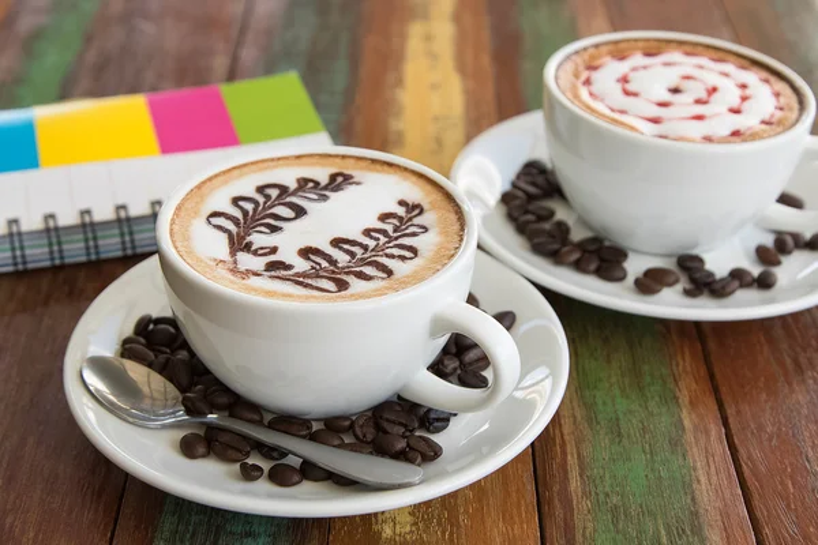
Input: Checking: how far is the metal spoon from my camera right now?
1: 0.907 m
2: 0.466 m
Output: 2
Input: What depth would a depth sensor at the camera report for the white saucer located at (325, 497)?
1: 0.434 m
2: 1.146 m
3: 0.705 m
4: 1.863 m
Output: 1
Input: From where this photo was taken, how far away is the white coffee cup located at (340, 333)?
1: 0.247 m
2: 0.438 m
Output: 2
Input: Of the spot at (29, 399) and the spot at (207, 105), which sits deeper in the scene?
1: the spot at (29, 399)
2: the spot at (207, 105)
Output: 2
